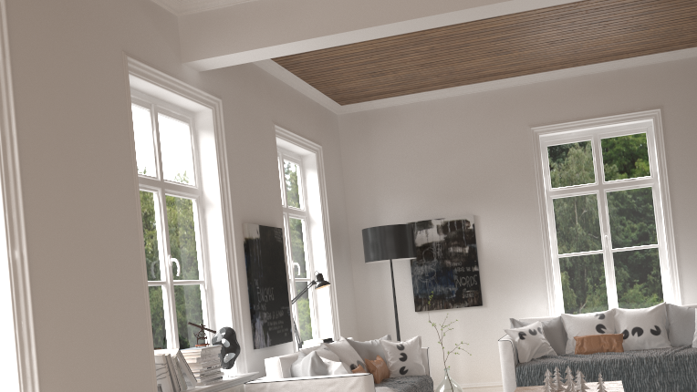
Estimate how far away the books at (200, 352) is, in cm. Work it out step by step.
Edge pixels: (180, 351), (222, 348)
Real size ≈ 26.6 cm
Size in the image = √((222 − 180)² + (351 − 348)²) = 42 px
Focal length ≈ 810 px
Depth = focal length × real size ÷ size in the image = 810 × 26.6 ÷ 42 = 513.0 cm
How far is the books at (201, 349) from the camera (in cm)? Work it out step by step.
Edge pixels: (180, 350), (222, 349)
Real size ≈ 26.3 cm
Size in the image = √((222 − 180)² + (350 − 349)²) = 42 px
Depth = focal length × real size ÷ size in the image = 810 × 26.3 ÷ 42 = 507.2 cm
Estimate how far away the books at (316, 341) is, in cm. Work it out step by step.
Edge pixels: (302, 344), (333, 339)
Real size ≈ 27.6 cm
Size in the image = √((333 − 302)² + (344 − 339)²) = 31 px
Depth = focal length × real size ÷ size in the image = 810 × 27.6 ÷ 31 = 721.2 cm
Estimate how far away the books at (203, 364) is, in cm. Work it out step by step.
Edge pixels: (190, 364), (221, 364)
Real size ≈ 19.6 cm
Size in the image = 221 − 190 = 31 px
Depth = focal length × real size ÷ size in the image = 810 × 19.6 ÷ 31 = 512.1 cm
